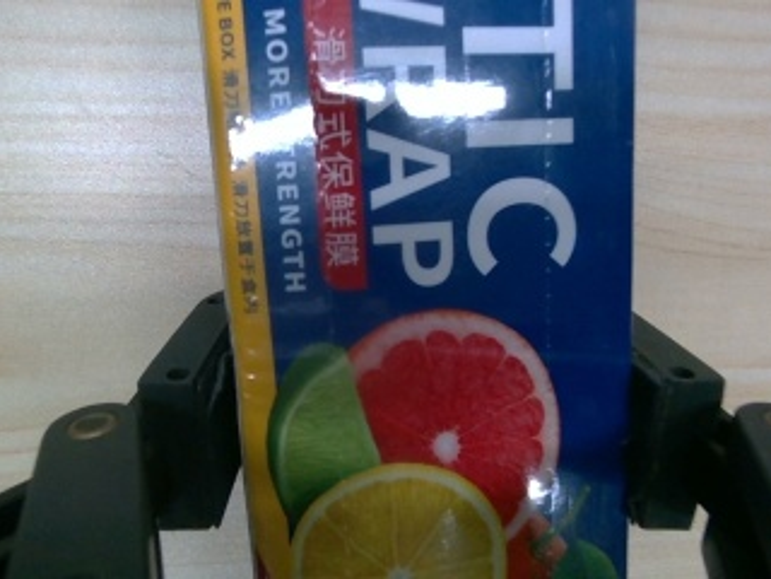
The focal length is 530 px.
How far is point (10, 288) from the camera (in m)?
0.109
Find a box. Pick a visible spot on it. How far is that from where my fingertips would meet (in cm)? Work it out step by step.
Where the fingertips would meet: pixel (396, 324), depth ≈ 11.4 cm
Box: pixel (420, 121), depth ≈ 5.3 cm
Forward = object depth - fingertip depth = 5.3 - 11.4 = -6.1 cm
Right of the fingertips ≈ -0.3 cm
Down from the fingertips ≈ -2.5 cm
Straight-line distance = sqrt(forward^2 + right^2 + down^2) = sqrt((-6.1)^2 + (-0.3)^2 + (-2.5)^2) = 6.6 cm
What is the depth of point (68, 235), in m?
0.109
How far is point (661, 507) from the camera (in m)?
0.067
